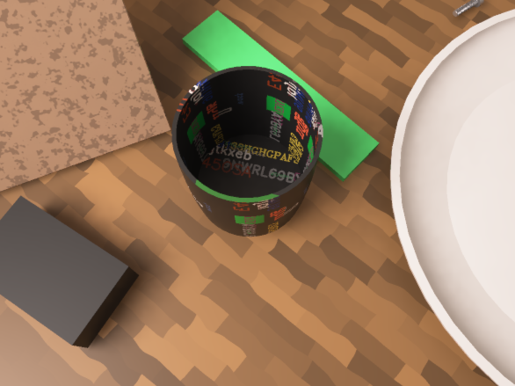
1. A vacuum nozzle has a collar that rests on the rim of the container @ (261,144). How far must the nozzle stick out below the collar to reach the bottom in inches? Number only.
2.4
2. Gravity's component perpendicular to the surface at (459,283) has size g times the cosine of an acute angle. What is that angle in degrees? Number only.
19
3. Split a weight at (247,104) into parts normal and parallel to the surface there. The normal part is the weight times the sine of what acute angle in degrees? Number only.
2
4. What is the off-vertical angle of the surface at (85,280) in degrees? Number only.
90
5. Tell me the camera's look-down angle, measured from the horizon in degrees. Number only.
71
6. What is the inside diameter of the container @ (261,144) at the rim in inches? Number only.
2.4
